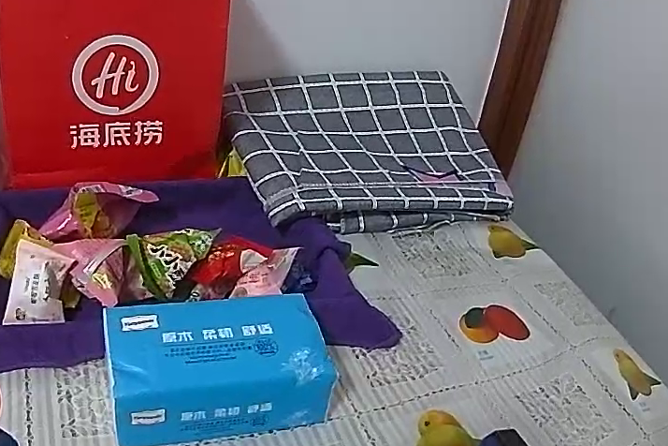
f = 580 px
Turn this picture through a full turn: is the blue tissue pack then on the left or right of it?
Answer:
Left.
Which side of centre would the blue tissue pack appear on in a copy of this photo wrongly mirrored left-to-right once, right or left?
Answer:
Right.
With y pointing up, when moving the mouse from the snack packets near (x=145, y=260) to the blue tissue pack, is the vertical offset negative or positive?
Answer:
Negative.
